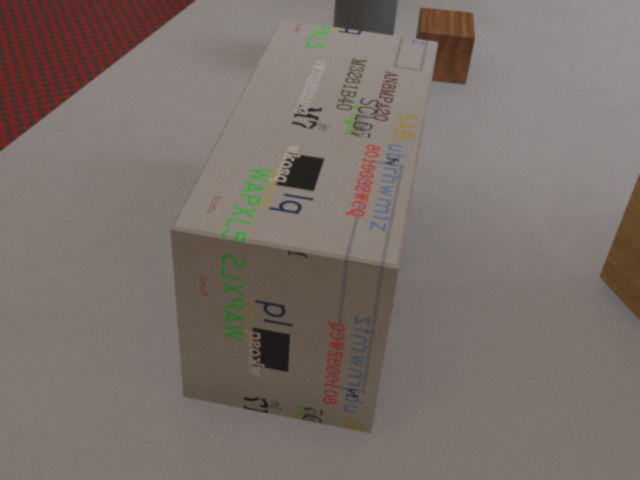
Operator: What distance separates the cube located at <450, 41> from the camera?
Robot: I'd say 41.1 cm.
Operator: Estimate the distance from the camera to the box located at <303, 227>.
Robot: Somewhere near 21.8 cm.
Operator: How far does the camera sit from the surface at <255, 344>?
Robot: Depth: 23.8 cm.
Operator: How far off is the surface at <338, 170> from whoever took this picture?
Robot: Maybe 23.9 cm.
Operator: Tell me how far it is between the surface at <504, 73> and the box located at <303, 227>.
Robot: Estimated: 25.9 cm.
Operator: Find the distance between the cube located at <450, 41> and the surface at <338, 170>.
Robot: Looks like 20.0 cm.
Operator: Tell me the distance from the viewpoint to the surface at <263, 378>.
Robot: I'd estimate 24.7 cm.
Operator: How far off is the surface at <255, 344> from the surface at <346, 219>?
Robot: Roughly 4.8 cm in a straight line.
